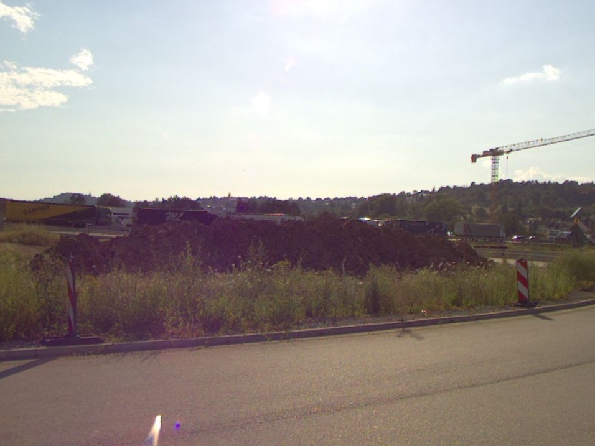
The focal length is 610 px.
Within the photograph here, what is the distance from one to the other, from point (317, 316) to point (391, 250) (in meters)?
18.5

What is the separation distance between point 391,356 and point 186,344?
2950 millimetres

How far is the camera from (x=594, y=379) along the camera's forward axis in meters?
7.51

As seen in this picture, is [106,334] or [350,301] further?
[350,301]

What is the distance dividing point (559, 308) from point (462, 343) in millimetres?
7202

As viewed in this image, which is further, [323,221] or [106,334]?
[323,221]

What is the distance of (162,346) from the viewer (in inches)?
335

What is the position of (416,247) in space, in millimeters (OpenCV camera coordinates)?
(5801, 1175, 31147)

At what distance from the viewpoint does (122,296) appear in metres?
10.1

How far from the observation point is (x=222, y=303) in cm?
1085

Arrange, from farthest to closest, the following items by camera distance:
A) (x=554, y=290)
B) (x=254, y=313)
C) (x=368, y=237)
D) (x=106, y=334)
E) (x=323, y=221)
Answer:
(x=368, y=237)
(x=323, y=221)
(x=554, y=290)
(x=254, y=313)
(x=106, y=334)

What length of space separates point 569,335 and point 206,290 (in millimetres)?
6316

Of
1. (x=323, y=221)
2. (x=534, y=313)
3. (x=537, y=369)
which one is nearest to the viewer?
(x=537, y=369)

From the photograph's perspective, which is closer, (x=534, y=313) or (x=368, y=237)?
(x=534, y=313)

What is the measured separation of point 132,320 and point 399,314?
5657 millimetres

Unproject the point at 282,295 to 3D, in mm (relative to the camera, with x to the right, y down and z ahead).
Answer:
(-328, 1408, 12404)

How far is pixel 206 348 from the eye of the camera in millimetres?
8686

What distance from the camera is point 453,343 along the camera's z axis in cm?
1007

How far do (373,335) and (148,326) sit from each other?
3.78 metres

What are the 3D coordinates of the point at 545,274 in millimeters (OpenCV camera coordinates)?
(8511, 1753, 22383)

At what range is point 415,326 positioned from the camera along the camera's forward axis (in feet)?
38.7

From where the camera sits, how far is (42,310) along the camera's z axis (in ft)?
30.0

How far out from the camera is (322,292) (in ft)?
46.2
